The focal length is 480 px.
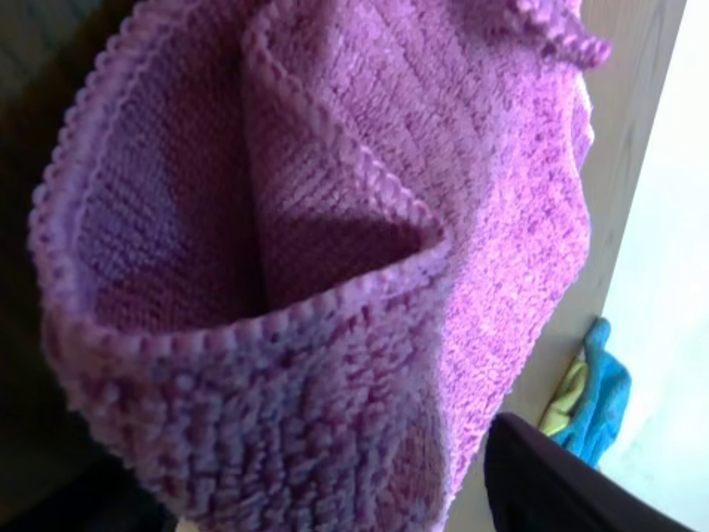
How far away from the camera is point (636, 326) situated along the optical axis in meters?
0.745

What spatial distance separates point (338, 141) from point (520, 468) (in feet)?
0.184

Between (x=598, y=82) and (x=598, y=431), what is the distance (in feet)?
1.550

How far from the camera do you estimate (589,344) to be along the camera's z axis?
2.139 feet

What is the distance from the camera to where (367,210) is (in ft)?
0.254

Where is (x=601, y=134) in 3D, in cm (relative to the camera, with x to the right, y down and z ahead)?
(15.0, -8.0, 30.2)

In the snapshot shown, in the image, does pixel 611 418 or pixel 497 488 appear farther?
pixel 611 418

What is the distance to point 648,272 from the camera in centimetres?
65.7

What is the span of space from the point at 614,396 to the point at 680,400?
32.3 centimetres

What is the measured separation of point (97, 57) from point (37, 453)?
0.061 m

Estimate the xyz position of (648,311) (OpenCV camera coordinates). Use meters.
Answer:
(0.417, 0.065, 0.709)

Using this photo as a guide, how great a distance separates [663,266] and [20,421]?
0.720 meters

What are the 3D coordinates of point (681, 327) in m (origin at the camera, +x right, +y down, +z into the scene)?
(0.457, 0.087, 0.700)

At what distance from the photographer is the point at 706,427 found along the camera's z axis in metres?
0.835

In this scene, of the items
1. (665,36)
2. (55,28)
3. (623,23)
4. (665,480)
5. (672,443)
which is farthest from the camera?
(665,480)

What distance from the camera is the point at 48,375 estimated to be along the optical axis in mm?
71

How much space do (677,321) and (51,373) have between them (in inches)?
31.46

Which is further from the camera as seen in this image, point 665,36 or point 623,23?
point 665,36

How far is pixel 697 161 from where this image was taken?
0.511 meters

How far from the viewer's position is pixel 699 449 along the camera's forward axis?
89.2 centimetres

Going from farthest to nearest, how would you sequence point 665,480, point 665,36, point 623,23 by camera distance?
point 665,480, point 665,36, point 623,23

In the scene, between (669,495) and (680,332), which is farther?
(669,495)

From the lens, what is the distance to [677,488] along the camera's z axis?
103.3 centimetres
